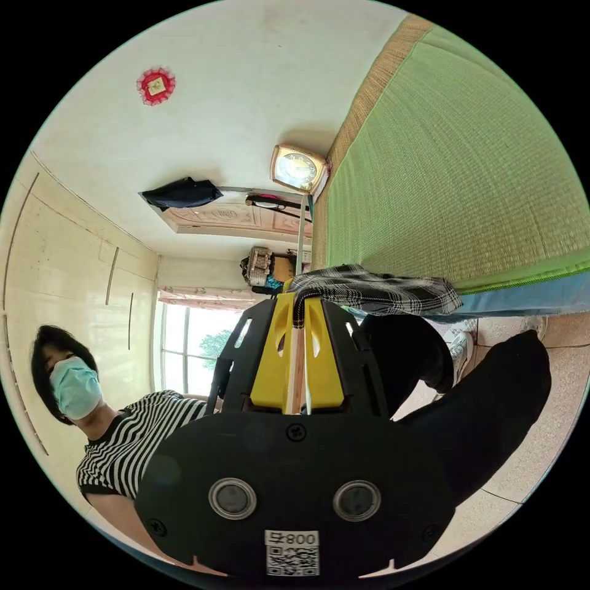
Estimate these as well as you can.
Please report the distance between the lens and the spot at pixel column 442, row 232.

It's 0.241 m away.

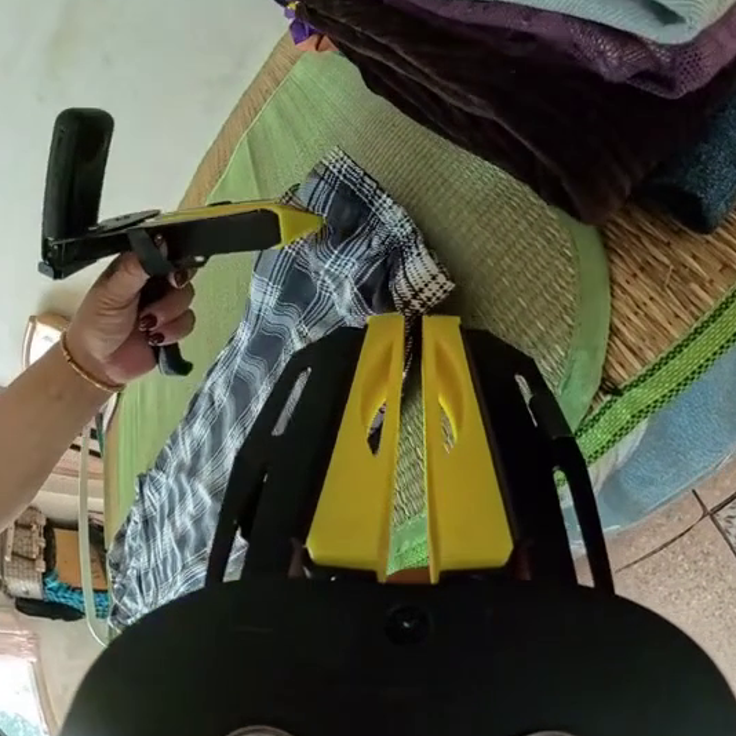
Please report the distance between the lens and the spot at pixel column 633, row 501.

It's 0.153 m away.

